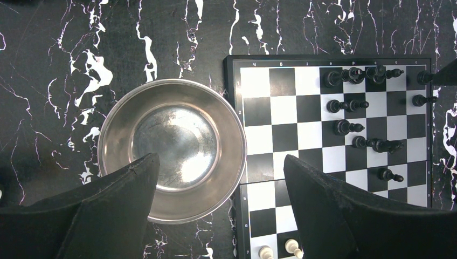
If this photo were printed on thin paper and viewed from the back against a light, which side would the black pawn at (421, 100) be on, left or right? Left.
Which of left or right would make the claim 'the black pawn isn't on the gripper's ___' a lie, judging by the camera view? Right.
